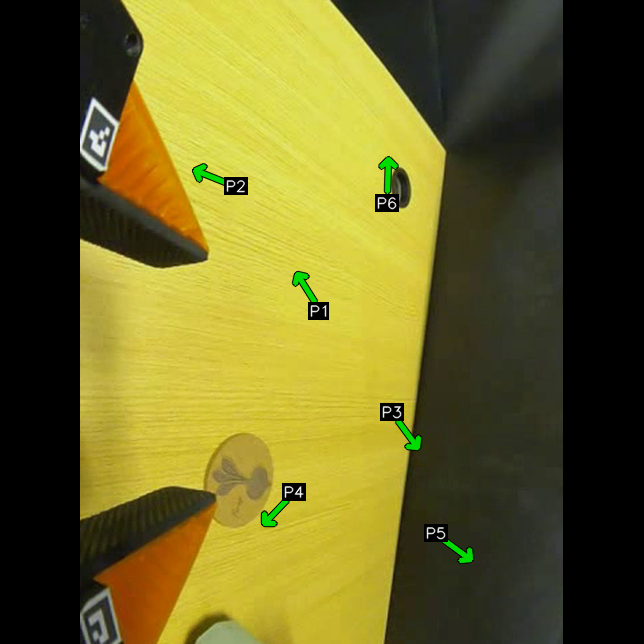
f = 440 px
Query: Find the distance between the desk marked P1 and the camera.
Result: 0.404 meters
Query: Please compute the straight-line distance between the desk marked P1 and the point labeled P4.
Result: 0.237 meters
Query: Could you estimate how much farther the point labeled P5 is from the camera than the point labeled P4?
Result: 0.146 meters
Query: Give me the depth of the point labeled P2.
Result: 0.298 meters
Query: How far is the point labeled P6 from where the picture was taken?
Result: 0.517 meters
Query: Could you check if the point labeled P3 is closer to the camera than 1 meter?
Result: Yep
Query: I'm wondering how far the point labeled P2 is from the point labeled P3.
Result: 0.515 meters
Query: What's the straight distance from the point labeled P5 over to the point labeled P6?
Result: 0.568 meters
